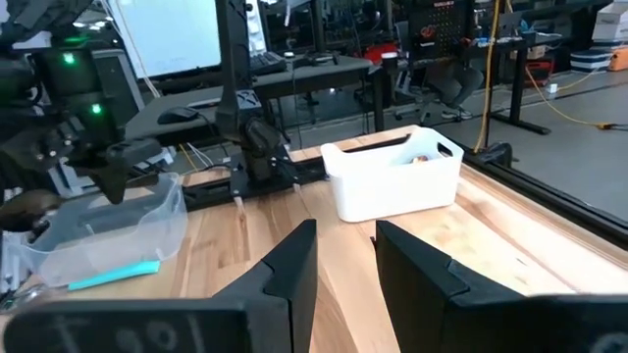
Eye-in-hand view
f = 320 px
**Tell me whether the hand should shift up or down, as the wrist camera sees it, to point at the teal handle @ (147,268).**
down

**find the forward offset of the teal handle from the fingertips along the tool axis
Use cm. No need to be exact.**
25 cm

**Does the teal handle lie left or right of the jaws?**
left

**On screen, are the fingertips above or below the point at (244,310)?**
above

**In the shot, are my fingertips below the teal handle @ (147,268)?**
no

